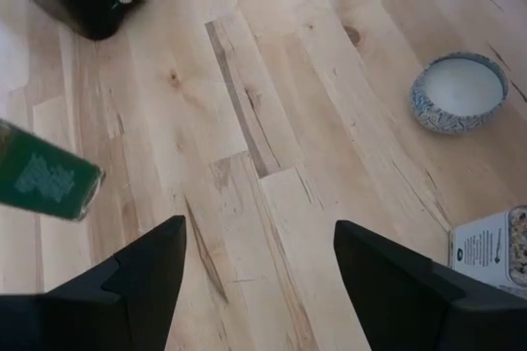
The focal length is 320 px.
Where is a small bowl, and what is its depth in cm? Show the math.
Position in the image: (464, 112)
Edge pixels: (444, 57), (473, 128)
Size in pixels = √((473 - 444)² + (128 - 57)²) = 77 px
True size ≈ 6.1 cm
Distance from the camera = focal length · true size / size in pixels = 320 · 6.1 / 77 = 25.4 cm
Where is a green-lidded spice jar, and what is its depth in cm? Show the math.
Position in the image: (21, 174)
Edge pixels: (0, 202), (18, 128)
Size in pixels = √((18 - 0)² + (202 - 128)²) = 76 px
True size ≈ 4.0 cm
Distance from the camera = focal length · true size / size in pixels = 320 · 4.0 / 76 = 16.8 cm
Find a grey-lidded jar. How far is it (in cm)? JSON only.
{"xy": [497, 243], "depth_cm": 17.4}
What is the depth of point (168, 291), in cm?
8.4
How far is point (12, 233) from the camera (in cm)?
31.7
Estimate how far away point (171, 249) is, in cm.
8.5
